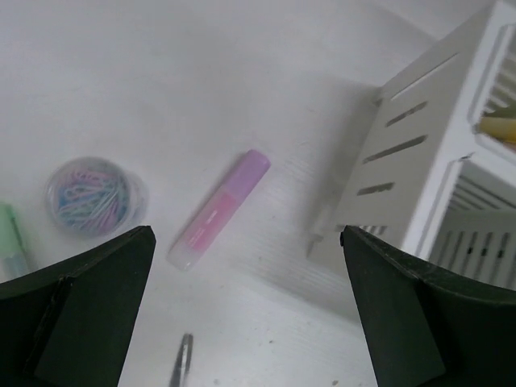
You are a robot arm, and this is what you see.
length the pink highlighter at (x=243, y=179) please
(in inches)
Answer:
4.7 inches
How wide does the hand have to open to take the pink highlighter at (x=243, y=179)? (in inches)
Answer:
0.9 inches
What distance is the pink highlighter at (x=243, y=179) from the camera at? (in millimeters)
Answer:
269 millimeters
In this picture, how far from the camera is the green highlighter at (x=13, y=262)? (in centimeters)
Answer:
23.9 centimeters
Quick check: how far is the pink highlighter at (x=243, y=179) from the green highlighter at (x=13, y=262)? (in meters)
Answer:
0.189 meters
